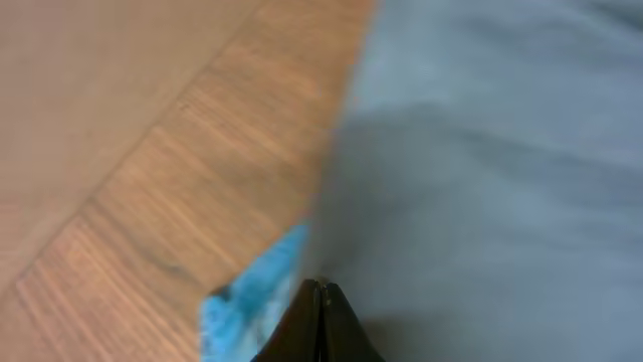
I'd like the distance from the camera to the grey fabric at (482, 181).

0.183 metres

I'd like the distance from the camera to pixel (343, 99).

0.219 metres

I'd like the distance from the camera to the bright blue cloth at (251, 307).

0.178 metres

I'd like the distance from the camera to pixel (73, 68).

0.187 metres

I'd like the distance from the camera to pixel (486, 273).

0.168 metres

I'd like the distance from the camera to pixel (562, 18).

0.202 metres

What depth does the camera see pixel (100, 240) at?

0.228 metres

